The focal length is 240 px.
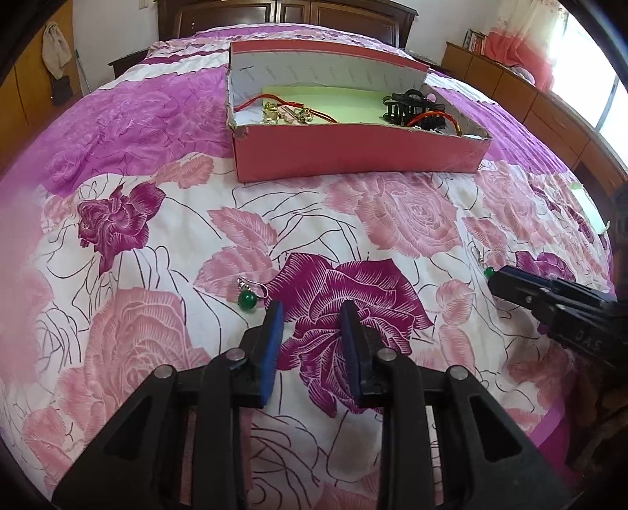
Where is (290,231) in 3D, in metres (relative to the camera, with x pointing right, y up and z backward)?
(-0.012, 0.011, -0.144)

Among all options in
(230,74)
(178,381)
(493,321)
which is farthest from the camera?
(230,74)

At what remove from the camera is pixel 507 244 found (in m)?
0.16

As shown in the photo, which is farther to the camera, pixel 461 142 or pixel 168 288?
pixel 461 142

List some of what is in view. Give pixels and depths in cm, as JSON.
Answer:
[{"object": "pink box", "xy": [353, 153], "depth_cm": 16.6}, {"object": "bedspread", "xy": [164, 219], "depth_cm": 13.0}]

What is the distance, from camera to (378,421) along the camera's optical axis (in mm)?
86

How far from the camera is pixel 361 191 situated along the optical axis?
0.17 m

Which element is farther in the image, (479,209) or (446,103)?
(446,103)

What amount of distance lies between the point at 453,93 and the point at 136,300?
2.648ft

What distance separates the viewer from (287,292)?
12.1 cm

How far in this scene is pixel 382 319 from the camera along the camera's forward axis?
119mm

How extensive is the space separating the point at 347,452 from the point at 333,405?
2.5 centimetres

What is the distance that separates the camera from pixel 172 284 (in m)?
0.11

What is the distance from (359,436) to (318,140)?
171mm

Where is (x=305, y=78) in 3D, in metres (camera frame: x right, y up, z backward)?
(-0.005, 0.212, -0.243)

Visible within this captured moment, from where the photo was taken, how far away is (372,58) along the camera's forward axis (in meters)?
0.23

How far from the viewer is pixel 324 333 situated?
112 millimetres

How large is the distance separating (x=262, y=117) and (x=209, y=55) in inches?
22.59
